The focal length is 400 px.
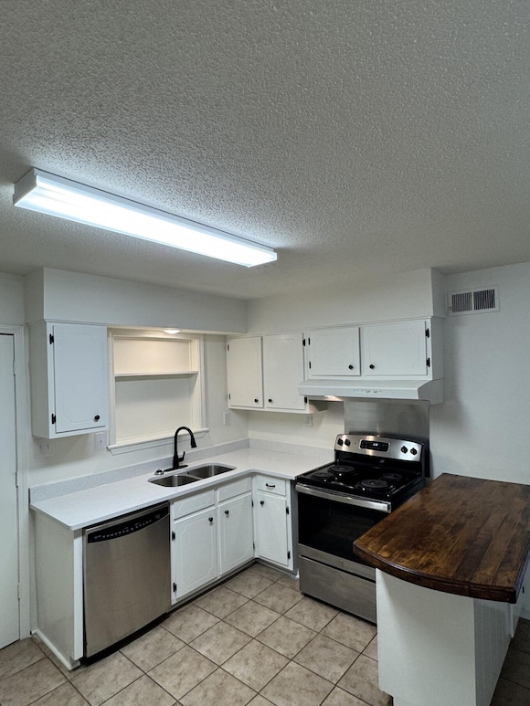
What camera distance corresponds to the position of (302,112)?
1047 mm

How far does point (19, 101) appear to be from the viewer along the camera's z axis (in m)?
0.98

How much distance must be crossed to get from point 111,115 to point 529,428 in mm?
2924

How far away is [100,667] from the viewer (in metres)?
2.32

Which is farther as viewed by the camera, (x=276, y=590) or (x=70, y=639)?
(x=276, y=590)

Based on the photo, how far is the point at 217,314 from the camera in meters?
3.64

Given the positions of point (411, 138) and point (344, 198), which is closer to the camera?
point (411, 138)

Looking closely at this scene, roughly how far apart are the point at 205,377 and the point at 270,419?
809 mm

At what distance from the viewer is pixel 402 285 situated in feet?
9.54

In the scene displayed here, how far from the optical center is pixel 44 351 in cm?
254

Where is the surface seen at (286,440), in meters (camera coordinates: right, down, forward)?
(0.22, 0.88, 3.97)

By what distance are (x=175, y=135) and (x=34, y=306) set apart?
1.95 m

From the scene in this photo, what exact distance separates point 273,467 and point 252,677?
150 centimetres

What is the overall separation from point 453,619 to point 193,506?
184cm

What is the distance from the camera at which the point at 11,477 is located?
103 inches

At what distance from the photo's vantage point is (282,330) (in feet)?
12.0

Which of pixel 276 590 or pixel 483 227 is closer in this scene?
pixel 483 227

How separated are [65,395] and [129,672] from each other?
1.68 m

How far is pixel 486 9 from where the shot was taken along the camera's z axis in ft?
2.46

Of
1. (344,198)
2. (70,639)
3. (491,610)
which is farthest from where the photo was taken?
(70,639)

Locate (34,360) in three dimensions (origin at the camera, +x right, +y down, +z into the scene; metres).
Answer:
(-1.53, 0.05, 2.67)

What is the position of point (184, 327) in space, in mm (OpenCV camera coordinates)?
(-669, -207, 3347)

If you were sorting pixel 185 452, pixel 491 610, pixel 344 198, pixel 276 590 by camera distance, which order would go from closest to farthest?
pixel 344 198 → pixel 491 610 → pixel 276 590 → pixel 185 452
